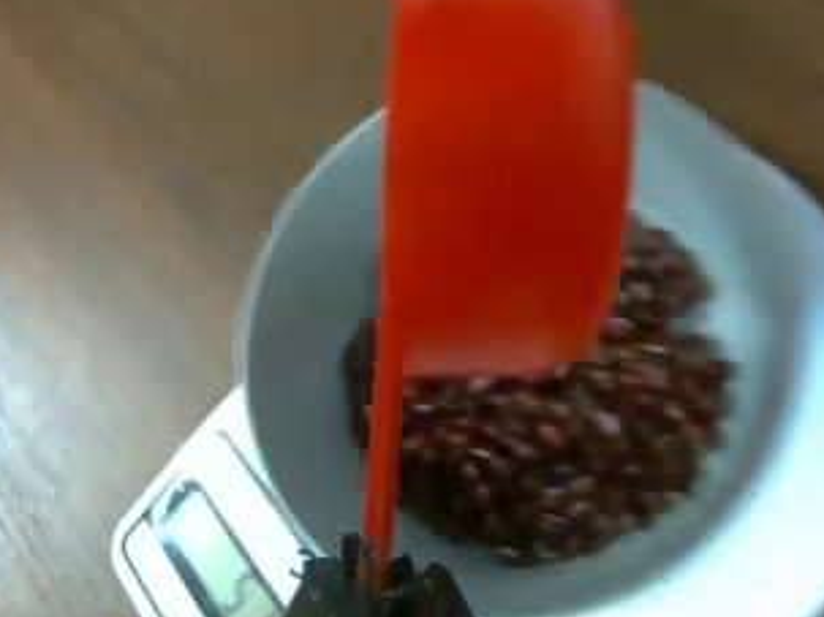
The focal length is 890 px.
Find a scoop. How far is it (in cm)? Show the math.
Pixel: (507, 123)
Opposite edges: (382, 255), (618, 269)
Apparent span = sqrt((618 - 382)^2 + (269 - 255)^2) = 236 px
Real span ≈ 2.6 cm
Depth = focal length * real span / apparent span = 890 * 2.6 / 236 = 9.8 cm
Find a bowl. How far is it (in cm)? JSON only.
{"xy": [708, 199], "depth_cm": 19.3}
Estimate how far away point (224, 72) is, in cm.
35.4
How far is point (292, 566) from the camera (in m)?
0.26
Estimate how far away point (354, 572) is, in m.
0.09
